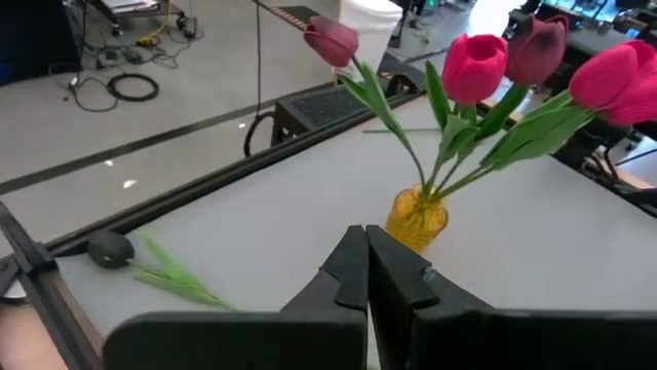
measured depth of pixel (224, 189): 0.472 metres
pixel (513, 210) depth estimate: 0.592 metres
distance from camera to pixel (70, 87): 1.905 metres
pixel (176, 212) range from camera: 0.425 metres
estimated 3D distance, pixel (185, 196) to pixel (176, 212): 0.023 metres
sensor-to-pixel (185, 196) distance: 0.435 metres
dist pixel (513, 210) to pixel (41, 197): 1.702 metres
